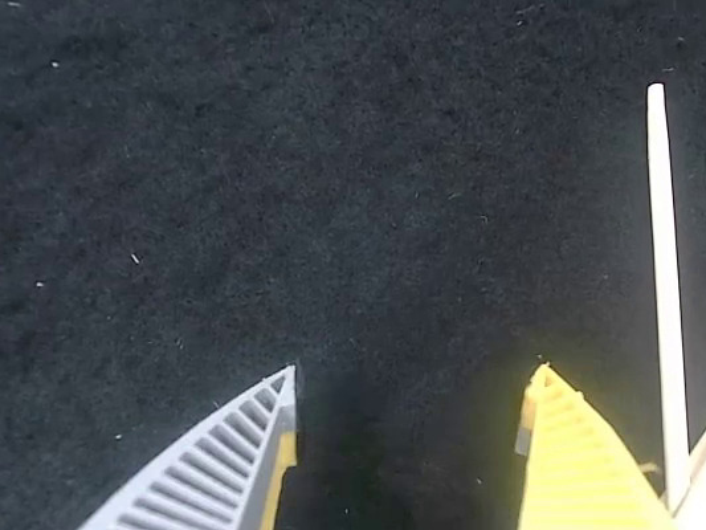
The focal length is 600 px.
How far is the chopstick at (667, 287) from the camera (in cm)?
18.0
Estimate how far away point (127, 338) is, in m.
0.146
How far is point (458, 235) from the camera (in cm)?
16.7
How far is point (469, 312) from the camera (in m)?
0.163
